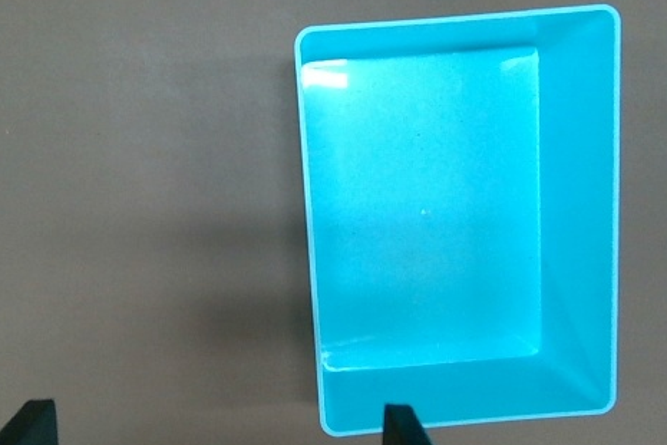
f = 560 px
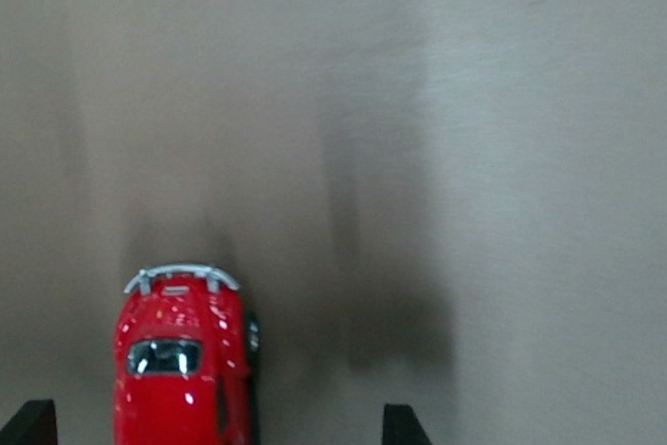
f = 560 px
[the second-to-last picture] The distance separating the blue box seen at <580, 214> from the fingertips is 0.419m.
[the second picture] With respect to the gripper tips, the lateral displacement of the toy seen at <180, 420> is 0.012m left.
